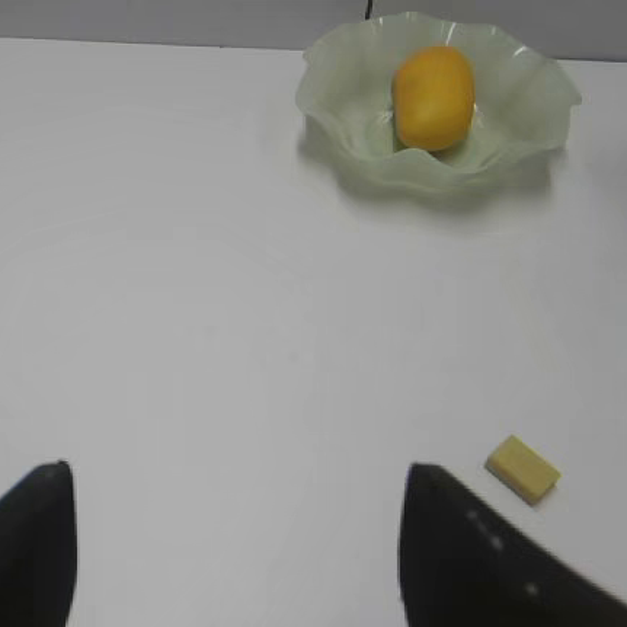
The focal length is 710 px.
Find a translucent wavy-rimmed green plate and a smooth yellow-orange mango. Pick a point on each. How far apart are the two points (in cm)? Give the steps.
Translucent wavy-rimmed green plate: at (525, 93), depth ≈ 57.8 cm
Smooth yellow-orange mango: at (434, 83), depth ≈ 55.4 cm
Gap in the image plane ≈ 8.0 cm
Depth gap = 57.8 - 55.4 = 2.4 cm
Total distance = sqrt(gap in the image plane^2 + depth gap^2) = sqrt(8.0^2 + 2.4^2) = 8.4 cm
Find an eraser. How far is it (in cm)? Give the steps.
Location: (515, 461)
Opposite edges: (509, 485), (536, 453)
Apparent size = sqrt((536 - 509)^2 + (485 - 453)^2) = 42 px
Actual size ≈ 2.3 cm
Depth = focal length * actual size / apparent size = 710 * 2.3 / 42 = 38.9 cm
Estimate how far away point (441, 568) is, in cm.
9.9
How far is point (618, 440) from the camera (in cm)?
40.6
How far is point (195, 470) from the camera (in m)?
0.392
